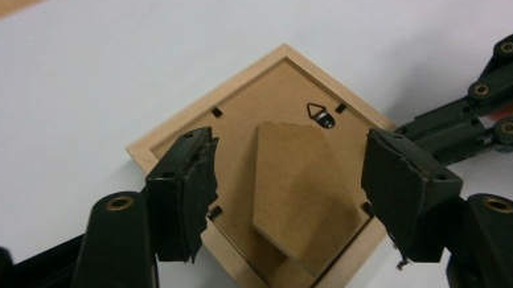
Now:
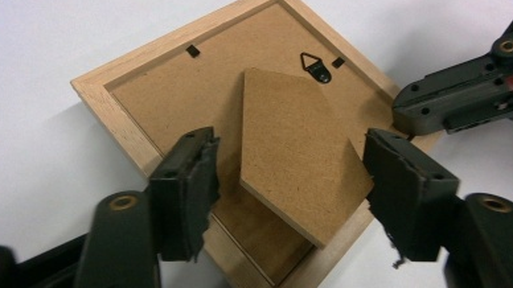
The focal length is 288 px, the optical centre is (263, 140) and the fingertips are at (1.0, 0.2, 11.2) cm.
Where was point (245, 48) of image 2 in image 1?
[259, 105]
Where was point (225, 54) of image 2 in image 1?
[243, 112]
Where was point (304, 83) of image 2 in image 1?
[310, 132]
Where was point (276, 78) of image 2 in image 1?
[286, 129]
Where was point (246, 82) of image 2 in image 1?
[260, 136]
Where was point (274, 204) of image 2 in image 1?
[278, 242]
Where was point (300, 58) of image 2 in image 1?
[307, 108]
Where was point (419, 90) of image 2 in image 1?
[408, 132]
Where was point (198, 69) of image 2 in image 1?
[222, 127]
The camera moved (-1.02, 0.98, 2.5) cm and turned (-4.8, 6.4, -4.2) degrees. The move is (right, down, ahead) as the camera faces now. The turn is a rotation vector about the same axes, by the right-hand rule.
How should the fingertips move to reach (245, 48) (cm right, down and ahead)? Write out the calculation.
Same point in image 1: (259, 105)
Lens distortion: small
Without the rotation = (259, 105) rotated by (4.8, -6.4, 4.2) degrees = (230, 78)
Shift in y = 78 - 48 = 30 px
Pixels from centre = 78 - 140 = -62 px
Depth = (focal length × move down - pixels from centre × move ahead) / shift = (288 × 0.98 - (-62) × 2.5) / 30 = (282.24 - (-155)) / 30 = 437.24 / 30 = 14.6 cm
Right of the camera = (x - centre x) × depth / focal length = (245 - 263) × 14.6 / 288 = -0.9 cm
Down from the camera = (y - centre y) × depth / focal length = (48 - 140) × 14.6 / 288 = -4.7 cm
Offset = (right, down, depth) - fingertips = (-0.9, -4.7, 14.6) - (1.0, 0.2, 11.2) = (-1.9, -4.9, 3.4) cm
Would closing now pinch that exact spot? no
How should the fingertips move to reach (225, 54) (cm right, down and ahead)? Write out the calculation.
Same point in image 1: (243, 112)
Lens distortion: small
Without the rotation = (243, 112) rotated by (4.8, -6.4, 4.2) degrees = (213, 84)
Shift in y = 84 - 54 = 30 px
Pixels from centre = 84 - 140 = -56 px
Depth = (focal length × move down - pixels from centre × move ahead) / shift = (288 × 0.98 - (-56) × 2.5) / 30 = (282.24 - (-140)) / 30 = 422.24 / 30 = 14.1 cm
Right of the camera = (x - centre x) × depth / focal length = (225 - 263) × 14.1 / 288 = -1.9 cm
Down from the camera = (y - centre y) × depth / focal length = (54 - 140) × 14.1 / 288 = -4.2 cm
Offset = (right, down, depth) - fingertips = (-1.9, -4.2, 14.1) - (1.0, 0.2, 11.2) = (-2.9, -4.4, 2.9) cm
Would closing now pinch that exact spot? no
